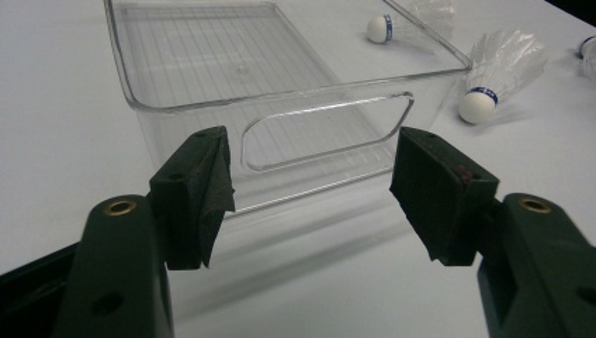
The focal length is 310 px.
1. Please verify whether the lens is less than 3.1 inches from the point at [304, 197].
No
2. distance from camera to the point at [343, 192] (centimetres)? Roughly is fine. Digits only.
19
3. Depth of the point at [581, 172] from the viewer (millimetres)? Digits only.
239
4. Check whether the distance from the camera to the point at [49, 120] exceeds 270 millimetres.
No
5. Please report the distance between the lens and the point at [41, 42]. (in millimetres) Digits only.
229
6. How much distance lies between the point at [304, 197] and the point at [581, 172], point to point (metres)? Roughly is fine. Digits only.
0.23
